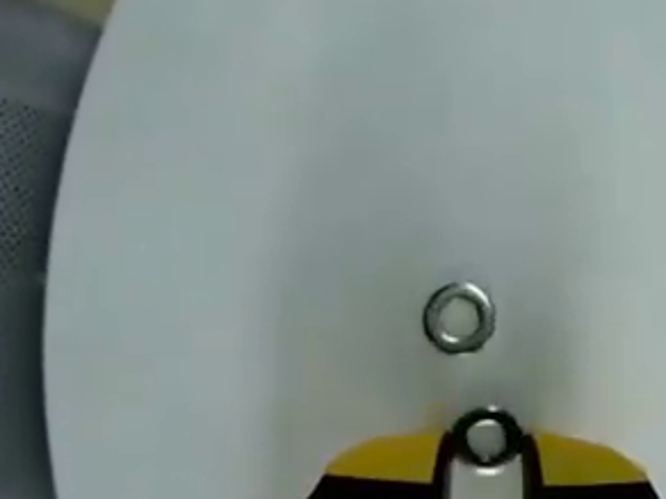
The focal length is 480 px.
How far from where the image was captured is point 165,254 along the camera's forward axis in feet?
0.509

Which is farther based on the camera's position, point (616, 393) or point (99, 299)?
point (99, 299)

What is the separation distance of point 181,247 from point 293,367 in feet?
0.175

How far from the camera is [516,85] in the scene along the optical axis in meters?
0.131

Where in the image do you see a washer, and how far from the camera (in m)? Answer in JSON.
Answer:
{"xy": [491, 422], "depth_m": 0.119}

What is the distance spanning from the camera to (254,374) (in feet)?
0.459

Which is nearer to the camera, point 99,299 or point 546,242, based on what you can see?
point 546,242

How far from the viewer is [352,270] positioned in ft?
0.447

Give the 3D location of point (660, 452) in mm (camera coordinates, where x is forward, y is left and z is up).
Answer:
(103, -87, -59)

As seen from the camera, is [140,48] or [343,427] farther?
[140,48]

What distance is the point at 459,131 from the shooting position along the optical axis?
13.4 cm

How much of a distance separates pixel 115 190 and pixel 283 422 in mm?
101

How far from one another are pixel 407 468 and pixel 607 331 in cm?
6.8

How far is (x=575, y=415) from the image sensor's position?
113mm

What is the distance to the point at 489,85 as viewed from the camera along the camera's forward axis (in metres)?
0.133

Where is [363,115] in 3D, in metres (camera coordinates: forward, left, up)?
(0.143, -0.008, 0.040)

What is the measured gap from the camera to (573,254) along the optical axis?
119 mm
